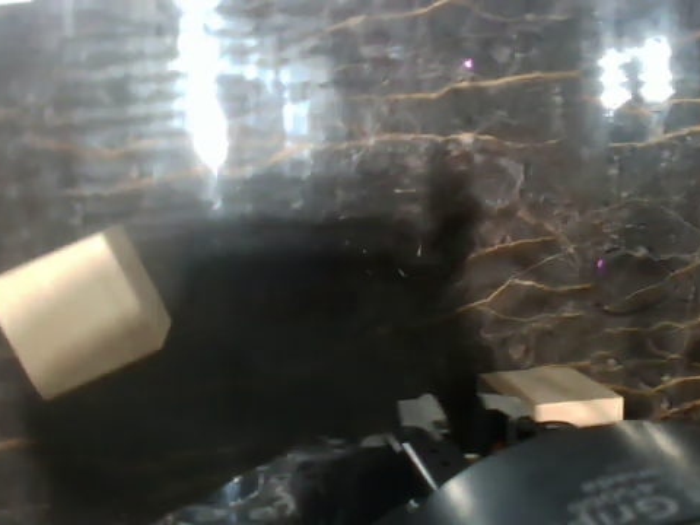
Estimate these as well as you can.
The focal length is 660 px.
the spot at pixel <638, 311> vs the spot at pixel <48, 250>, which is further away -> Farther: the spot at pixel <638, 311>
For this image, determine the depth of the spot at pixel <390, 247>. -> Estimated at 12.6 inches.
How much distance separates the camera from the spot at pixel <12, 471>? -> Looks like 11.7 inches.
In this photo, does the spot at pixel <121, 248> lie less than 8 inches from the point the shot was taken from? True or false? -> False
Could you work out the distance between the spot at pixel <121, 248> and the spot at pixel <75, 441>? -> Just about 3.9 inches.
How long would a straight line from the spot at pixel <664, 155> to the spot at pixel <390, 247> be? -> ~5.9 inches
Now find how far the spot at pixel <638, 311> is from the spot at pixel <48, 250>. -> ~11.4 inches
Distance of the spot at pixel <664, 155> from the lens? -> That's 13.4 inches.
